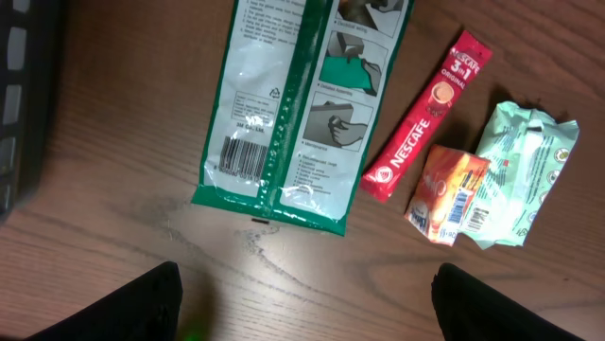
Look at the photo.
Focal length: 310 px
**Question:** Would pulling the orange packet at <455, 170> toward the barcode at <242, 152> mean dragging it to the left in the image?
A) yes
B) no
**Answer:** A

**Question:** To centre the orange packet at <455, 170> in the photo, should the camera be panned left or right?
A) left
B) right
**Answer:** B

